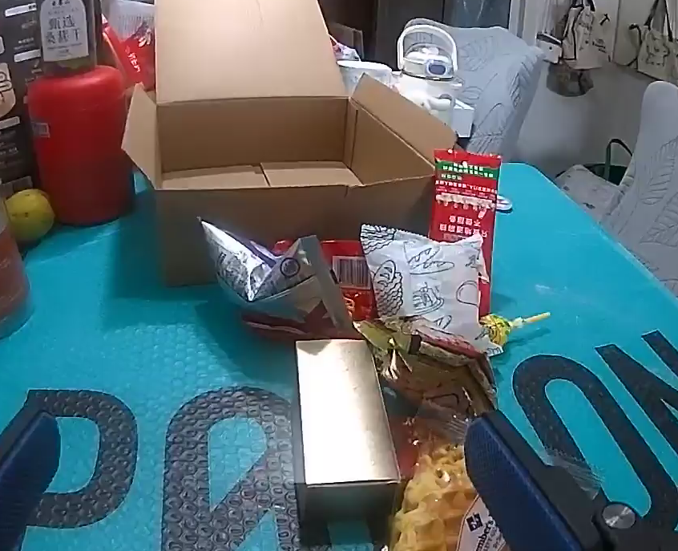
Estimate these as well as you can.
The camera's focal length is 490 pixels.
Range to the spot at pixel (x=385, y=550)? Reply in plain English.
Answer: The spot at pixel (x=385, y=550) sits about 21.1 centimeters away.
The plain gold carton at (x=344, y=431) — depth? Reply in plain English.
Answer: I'd estimate 23.1 centimeters.
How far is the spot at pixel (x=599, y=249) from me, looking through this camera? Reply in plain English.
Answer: The spot at pixel (x=599, y=249) sits about 49.1 centimeters away.
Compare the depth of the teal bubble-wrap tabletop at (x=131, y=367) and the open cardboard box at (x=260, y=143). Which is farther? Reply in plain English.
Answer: It would be the open cardboard box.
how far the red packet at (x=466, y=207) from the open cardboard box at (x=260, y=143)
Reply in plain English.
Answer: Roughly 28.7 centimeters.
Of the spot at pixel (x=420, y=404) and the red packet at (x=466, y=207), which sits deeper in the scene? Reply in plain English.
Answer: Looks like the red packet at (x=466, y=207).
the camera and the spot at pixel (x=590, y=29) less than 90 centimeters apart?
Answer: no
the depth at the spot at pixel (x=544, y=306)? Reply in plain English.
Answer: Roughly 40.5 centimeters from the viewpoint.
